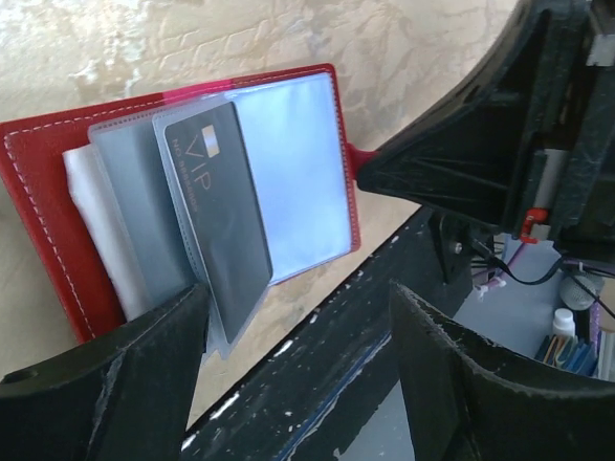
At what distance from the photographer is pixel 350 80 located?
0.234m

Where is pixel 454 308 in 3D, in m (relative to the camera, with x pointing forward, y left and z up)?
(0.373, -0.135, -0.072)

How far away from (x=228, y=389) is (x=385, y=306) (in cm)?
13.1

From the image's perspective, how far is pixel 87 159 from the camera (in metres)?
0.123

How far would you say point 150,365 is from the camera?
0.318 feet

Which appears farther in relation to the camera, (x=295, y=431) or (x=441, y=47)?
(x=441, y=47)

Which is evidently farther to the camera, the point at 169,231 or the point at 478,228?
the point at 478,228

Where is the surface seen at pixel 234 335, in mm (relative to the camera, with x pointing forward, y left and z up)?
(164, 29, -42)

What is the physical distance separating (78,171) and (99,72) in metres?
0.042

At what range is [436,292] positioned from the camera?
1.131 ft

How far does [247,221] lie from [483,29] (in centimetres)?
29.5

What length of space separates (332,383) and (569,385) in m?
0.218

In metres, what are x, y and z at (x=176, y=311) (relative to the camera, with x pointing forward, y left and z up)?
(0.116, 0.037, -0.023)

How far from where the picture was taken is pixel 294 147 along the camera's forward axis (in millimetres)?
195

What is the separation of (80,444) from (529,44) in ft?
0.567

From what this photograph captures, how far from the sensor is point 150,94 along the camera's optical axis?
0.506ft

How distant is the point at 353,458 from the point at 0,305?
0.250 m

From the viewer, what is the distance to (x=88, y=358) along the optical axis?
8.4 cm

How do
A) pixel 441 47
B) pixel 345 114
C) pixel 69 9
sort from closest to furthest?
pixel 69 9 < pixel 345 114 < pixel 441 47

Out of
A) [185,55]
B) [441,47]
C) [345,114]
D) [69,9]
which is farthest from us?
[441,47]

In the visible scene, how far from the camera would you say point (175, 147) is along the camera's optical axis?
130 millimetres

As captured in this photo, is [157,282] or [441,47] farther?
[441,47]

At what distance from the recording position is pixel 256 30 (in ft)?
0.604
